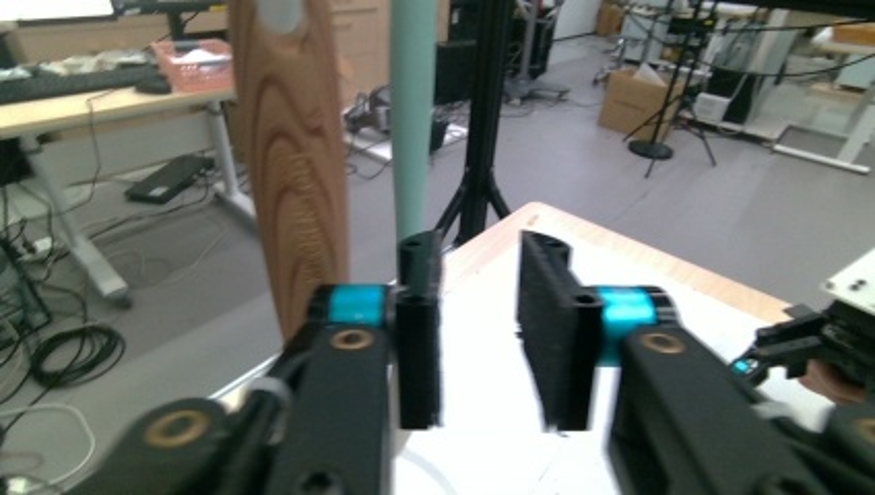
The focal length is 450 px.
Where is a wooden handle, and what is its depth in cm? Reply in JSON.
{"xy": [283, 62], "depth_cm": 9.2}
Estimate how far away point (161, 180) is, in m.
2.063
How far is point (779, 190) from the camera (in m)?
2.431
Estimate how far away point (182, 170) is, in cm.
216.6
